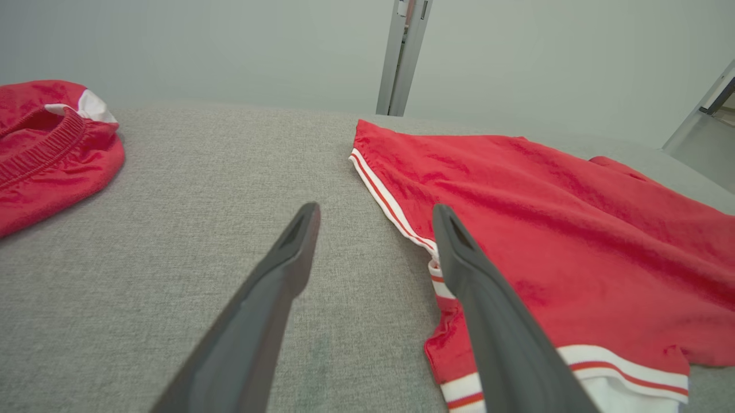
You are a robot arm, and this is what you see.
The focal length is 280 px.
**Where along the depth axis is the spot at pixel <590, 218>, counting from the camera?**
about 23.7 centimeters

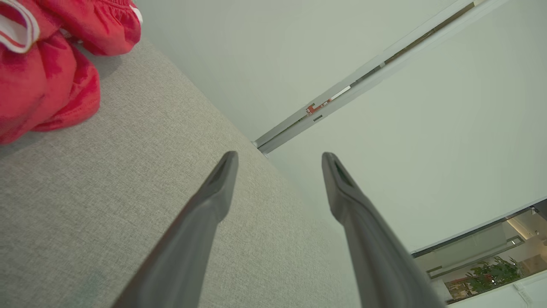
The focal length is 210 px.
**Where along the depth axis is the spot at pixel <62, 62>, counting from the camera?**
about 14.7 centimeters

